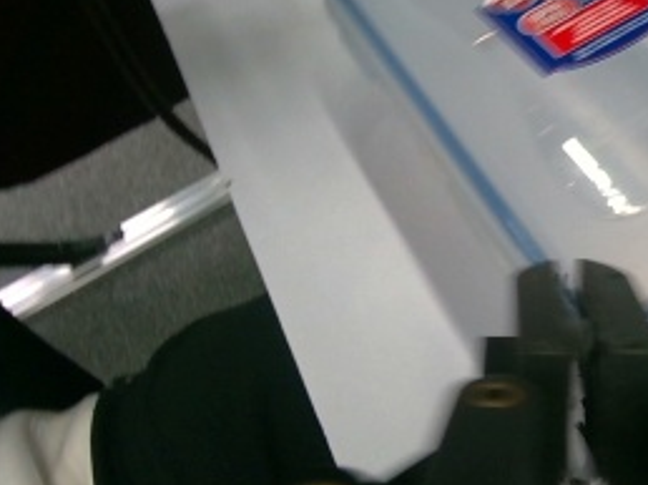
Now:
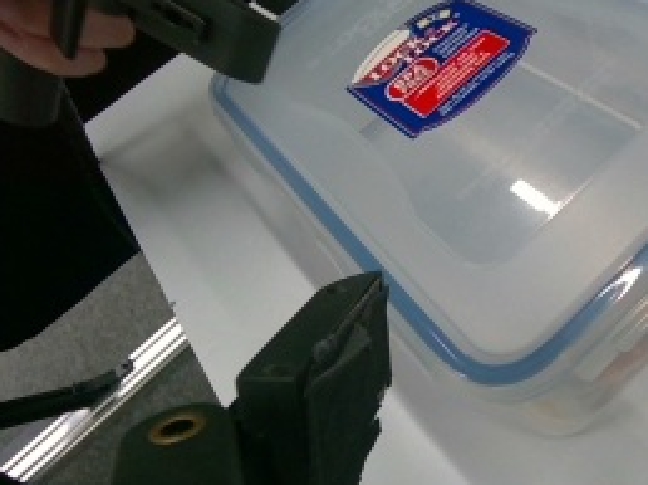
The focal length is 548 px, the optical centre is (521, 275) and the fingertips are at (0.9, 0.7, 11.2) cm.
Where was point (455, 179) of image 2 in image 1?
[575, 133]
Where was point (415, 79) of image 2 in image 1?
[551, 16]
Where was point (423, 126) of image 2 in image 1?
[554, 68]
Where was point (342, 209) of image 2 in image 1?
[462, 132]
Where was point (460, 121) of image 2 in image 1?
[586, 75]
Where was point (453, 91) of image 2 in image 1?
[591, 38]
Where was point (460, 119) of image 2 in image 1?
[591, 70]
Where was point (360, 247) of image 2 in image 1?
[478, 173]
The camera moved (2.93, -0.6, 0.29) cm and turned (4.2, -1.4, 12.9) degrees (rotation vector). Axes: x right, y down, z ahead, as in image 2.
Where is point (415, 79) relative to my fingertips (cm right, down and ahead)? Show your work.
Match in image 1: (551, 16)
Lens distortion: small
Without the rotation = (551, 16) rotated by (-4.2, 1.4, -12.9) degrees = (511, 62)
Shift in x = 511 - 415 = 96 px
Pixels from centre = 511 - 521 = -10 px
Depth = (focal length · move right - pixels from centre · move ahead) / shift = (548 · 2.93 - (-10) · 0.29) / 96 = (1605.64 - (-2.9)) / 96 = 1608.54 / 96 = 16.8 cm
Right of the camera = (x - centre x) · depth / focal length = (415 - 521) · 16.8 / 548 = -3.2 cm
Down from the camera = (y - centre y) · depth / focal length = (79 - 275) · 16.8 / 548 = -6.0 cm
From the fingertips = (right, down, depth) - fingertips = (-3.2, -6.0, 16.8) - (0.9, 0.7, 11.2) = (-4.1, -6.7, 5.6) cm
Would closing now pinch that exact spot? no
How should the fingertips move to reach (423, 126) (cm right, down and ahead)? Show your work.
Match in image 1: (554, 68)
Lens distortion: small
Without the rotation = (554, 68) rotated by (-4.2, 1.4, -12.9) degrees = (525, 109)
Shift in x = 525 - 423 = 102 px
Pixels from centre = 525 - 521 = 4 px
Depth = (focal length · move right - pixels from centre · move ahead) / shift = (548 · 2.93 - 4 · 0.29) / 102 = (1605.64 - 1.16) / 102 = 1604.48 / 102 = 15.7 cm
Right of the camera = (x - centre x) · depth / focal length = (423 - 521) · 15.7 / 548 = -2.8 cm
Down from the camera = (y - centre y) · depth / focal length = (126 - 275) · 15.7 / 548 = -4.3 cm
From the fingertips = (right, down, depth) - fingertips = (-2.8, -4.3, 15.7) - (0.9, 0.7, 11.2) = (-3.7, -5.0, 4.5) cm
Would closing now pinch that exact spot? no
